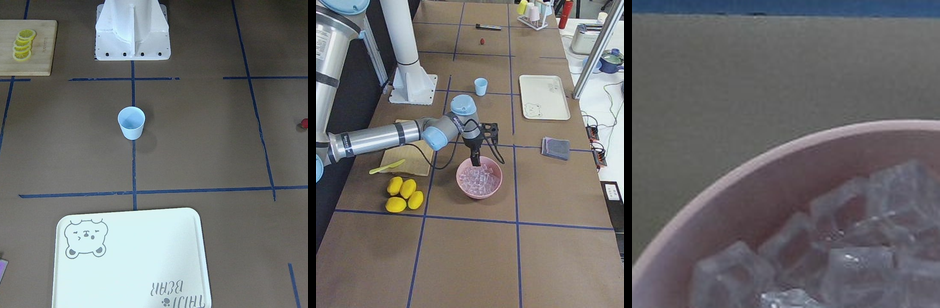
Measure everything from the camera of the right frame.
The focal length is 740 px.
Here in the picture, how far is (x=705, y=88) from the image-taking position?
33.3 cm

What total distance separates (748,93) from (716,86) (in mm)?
15

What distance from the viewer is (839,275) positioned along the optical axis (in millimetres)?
273

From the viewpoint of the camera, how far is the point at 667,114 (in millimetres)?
329

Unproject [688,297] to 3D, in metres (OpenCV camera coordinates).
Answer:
(-0.036, 0.053, 0.270)

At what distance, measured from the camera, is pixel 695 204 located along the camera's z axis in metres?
0.226

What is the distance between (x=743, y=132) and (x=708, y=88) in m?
0.026

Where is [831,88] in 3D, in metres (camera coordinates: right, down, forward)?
(0.020, -0.029, 0.338)

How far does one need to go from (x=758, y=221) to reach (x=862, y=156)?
49 mm

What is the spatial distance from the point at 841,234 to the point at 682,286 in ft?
0.199

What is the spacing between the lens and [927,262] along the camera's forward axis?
0.891 ft

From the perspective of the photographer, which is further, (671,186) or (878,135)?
(671,186)

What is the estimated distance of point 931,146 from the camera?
0.248 m

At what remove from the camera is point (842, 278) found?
0.894ft

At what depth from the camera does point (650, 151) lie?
0.326 metres

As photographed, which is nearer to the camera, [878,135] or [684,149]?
[878,135]

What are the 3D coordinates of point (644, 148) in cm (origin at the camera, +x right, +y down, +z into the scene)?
(-6.3, -0.2, 32.6)

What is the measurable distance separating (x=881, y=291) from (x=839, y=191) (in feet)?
0.125

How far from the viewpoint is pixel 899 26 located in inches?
13.59

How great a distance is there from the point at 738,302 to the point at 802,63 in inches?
4.69
